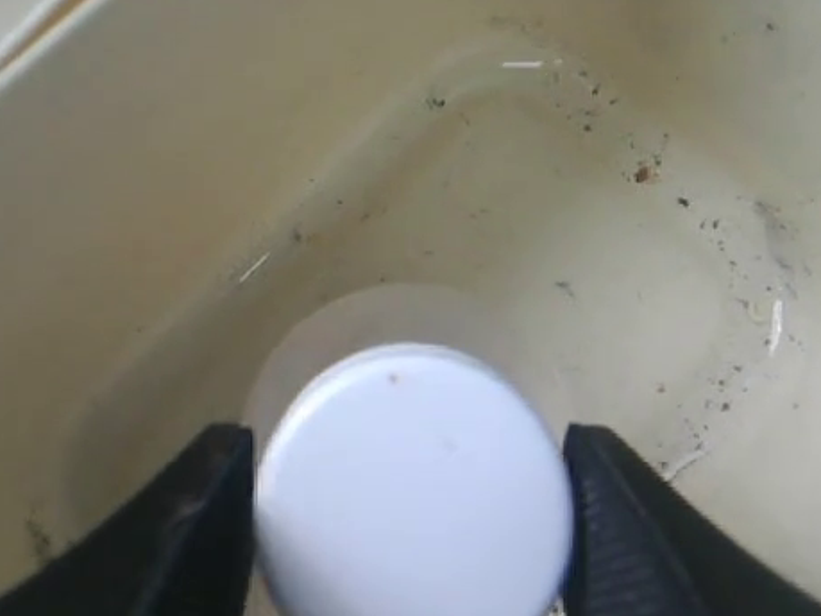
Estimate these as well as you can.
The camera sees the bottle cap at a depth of 4 in.
